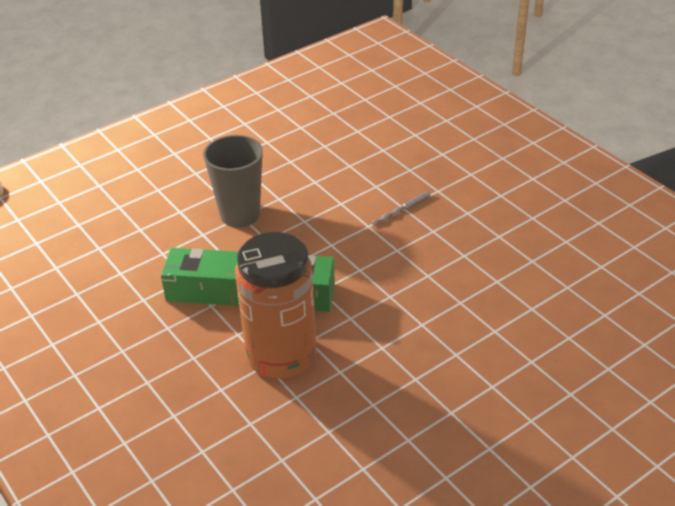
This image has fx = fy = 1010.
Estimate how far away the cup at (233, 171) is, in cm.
123.0
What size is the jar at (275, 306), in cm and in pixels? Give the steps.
Real size: about 15.7 cm
Edge pixels: (271, 232), (280, 378)
Size in the image = sqrt((280 - 271)^2 + (378 - 232)^2) = 146 px
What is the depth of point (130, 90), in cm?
307.9
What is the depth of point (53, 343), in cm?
110.5
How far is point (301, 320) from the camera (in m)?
1.01
